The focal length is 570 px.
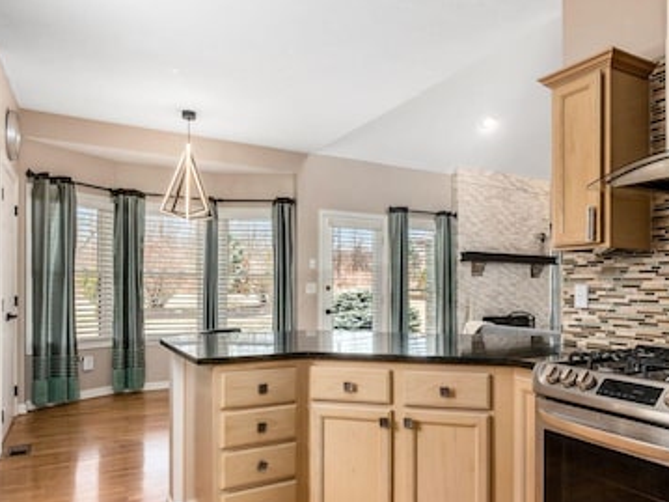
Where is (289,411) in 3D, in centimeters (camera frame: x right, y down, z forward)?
(-19, 72, 254)

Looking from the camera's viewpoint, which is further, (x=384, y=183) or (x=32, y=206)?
(x=384, y=183)

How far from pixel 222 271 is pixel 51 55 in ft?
9.83

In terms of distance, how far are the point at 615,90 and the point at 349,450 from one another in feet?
6.21

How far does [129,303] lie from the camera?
6151 mm

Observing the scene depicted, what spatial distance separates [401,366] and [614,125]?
1322 mm

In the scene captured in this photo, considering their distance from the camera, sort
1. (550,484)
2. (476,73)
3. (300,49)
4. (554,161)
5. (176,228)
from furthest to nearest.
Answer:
(176,228), (476,73), (300,49), (554,161), (550,484)

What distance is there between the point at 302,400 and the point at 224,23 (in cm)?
223

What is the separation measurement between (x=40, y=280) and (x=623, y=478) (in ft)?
17.6

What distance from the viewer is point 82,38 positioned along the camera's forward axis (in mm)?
3790

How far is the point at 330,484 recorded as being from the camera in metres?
2.52

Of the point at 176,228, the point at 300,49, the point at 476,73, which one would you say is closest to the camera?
the point at 300,49

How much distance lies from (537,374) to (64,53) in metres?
3.64

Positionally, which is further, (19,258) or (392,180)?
(392,180)

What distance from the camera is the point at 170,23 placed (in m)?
3.53

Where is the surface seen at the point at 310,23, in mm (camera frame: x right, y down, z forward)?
(-118, -1302, 3458)

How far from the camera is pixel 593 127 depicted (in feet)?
7.49

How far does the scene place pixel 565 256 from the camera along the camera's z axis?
2.75 metres

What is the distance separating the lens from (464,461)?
7.51 feet

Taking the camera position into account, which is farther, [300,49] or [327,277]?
[327,277]

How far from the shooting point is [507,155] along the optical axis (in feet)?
21.9

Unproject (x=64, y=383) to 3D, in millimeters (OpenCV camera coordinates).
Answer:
(-2506, 1267, 5630)

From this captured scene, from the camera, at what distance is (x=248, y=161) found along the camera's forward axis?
20.4 feet
